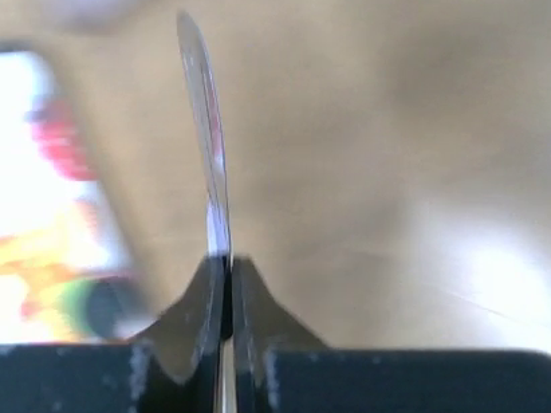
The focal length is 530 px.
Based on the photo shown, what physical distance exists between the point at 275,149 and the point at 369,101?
64 millimetres

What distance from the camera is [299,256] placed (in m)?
0.32

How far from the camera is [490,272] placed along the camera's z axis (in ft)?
0.88

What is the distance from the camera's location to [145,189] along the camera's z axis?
373mm

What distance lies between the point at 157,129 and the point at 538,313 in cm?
25.3

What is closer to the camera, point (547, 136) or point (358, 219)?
point (547, 136)

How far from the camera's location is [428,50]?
264 mm

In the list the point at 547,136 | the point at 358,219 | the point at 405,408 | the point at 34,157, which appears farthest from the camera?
the point at 34,157

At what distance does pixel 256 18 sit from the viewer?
308 mm

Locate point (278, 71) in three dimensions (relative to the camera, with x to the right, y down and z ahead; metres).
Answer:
(0.001, -0.079, 0.306)

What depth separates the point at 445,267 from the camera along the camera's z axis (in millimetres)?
278

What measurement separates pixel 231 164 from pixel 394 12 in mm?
131

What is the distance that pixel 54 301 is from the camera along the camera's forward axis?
1.424 ft

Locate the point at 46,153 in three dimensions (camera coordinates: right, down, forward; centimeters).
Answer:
(-19.0, -4.4, 41.8)

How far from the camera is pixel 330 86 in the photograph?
292mm

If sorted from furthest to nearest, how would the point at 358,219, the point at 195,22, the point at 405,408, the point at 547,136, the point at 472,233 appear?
1. the point at 195,22
2. the point at 358,219
3. the point at 472,233
4. the point at 547,136
5. the point at 405,408

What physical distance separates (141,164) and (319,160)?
0.459ft

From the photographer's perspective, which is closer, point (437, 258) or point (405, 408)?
point (405, 408)

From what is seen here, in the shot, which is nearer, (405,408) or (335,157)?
(405,408)

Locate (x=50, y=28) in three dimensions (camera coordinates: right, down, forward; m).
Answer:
(-0.178, -0.140, 0.397)

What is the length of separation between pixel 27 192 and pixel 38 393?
445 millimetres

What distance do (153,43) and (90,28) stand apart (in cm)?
6.4

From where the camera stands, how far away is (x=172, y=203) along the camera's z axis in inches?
14.30
